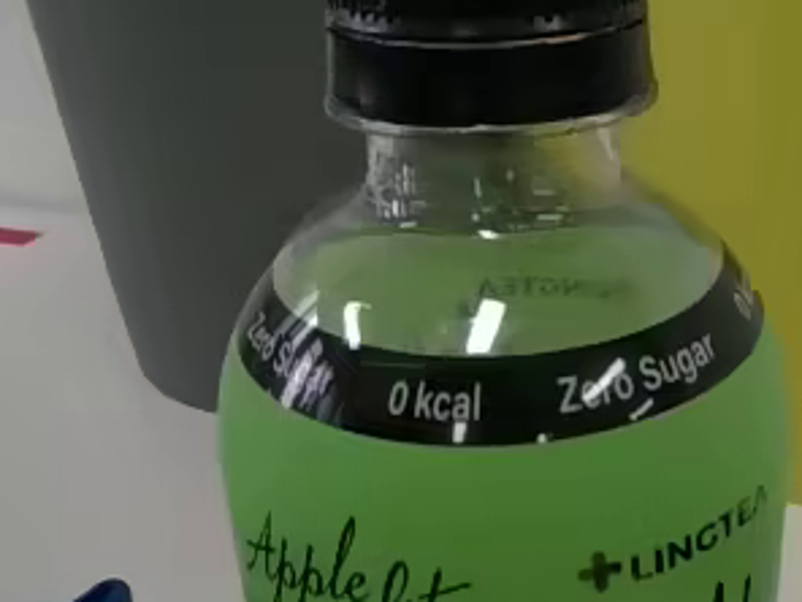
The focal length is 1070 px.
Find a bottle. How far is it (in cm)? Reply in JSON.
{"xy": [505, 486], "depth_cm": 9.1}
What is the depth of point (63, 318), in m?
0.488
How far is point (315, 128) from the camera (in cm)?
34.9
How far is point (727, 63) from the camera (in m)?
0.289
